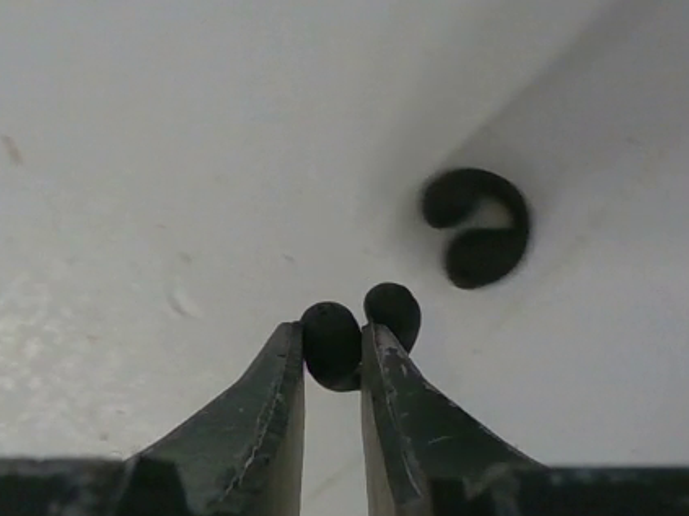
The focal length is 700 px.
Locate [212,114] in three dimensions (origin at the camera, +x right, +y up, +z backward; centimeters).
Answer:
(-3.0, 3.3, -15.9)

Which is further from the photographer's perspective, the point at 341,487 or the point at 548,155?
the point at 341,487

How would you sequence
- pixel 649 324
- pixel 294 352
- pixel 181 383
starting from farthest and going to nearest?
pixel 181 383
pixel 649 324
pixel 294 352

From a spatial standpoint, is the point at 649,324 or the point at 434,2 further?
the point at 649,324

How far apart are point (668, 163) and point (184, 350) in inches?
4.93

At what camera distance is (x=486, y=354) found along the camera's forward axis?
173mm

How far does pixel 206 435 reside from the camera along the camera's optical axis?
85mm

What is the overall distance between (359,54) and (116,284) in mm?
85

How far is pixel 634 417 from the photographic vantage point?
17.5cm

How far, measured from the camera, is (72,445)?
0.202m

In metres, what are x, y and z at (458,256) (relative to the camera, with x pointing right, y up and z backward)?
(0.025, 0.000, -0.155)

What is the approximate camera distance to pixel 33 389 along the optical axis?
0.646 ft

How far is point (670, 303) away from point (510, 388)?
0.043 meters

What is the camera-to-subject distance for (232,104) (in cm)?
15.8

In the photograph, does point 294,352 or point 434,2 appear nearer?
point 294,352

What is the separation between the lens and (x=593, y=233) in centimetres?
15.8

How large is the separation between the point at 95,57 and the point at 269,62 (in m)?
0.041

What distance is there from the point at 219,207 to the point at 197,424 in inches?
3.33

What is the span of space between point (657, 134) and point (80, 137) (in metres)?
0.130

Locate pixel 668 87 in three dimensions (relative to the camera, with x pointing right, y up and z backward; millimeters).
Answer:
(67, 35, -144)

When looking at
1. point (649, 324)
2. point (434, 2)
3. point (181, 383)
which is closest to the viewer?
point (434, 2)

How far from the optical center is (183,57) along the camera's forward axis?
155 millimetres

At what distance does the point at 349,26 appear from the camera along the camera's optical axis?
0.486 feet
